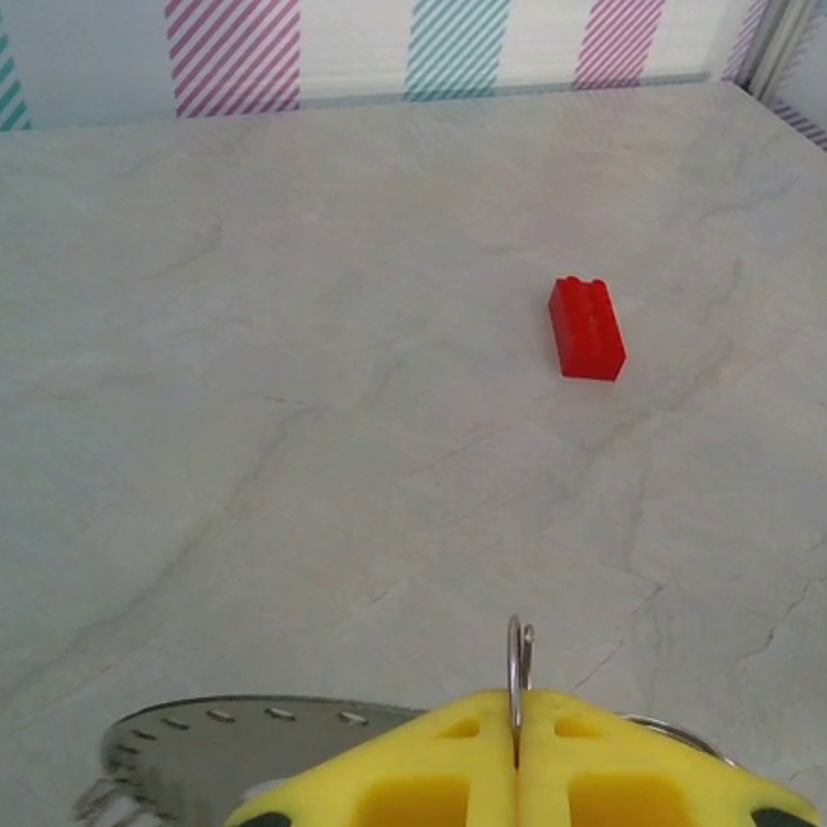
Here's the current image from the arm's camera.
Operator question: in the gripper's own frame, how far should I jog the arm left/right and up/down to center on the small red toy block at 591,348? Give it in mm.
right: 43, down: 53
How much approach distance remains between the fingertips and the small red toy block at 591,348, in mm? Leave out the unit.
320
